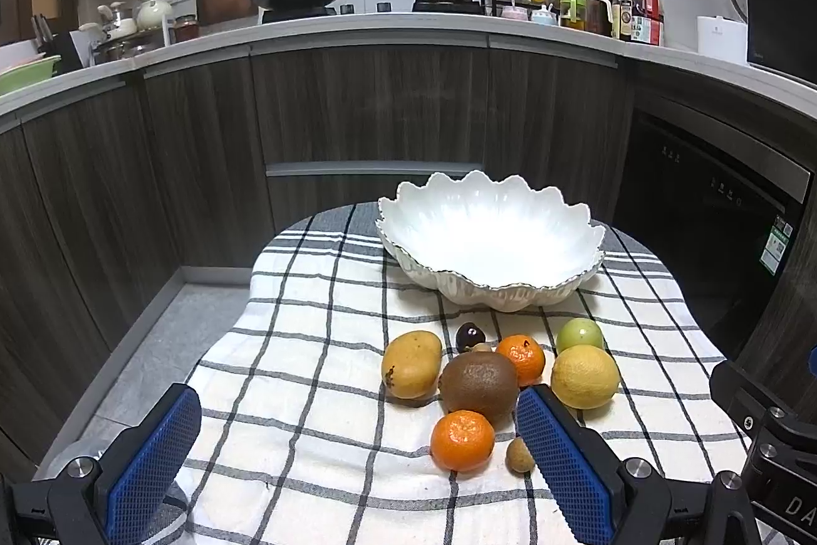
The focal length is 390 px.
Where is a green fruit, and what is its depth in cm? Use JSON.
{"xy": [581, 330], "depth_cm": 30.8}
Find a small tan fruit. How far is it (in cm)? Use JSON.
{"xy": [410, 367], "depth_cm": 29.8}
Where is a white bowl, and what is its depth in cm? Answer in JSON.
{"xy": [504, 245], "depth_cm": 50.3}
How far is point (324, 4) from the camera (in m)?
0.967
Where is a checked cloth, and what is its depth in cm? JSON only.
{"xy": [309, 531], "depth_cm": 21.5}
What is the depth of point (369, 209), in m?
0.626
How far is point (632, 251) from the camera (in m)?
0.484
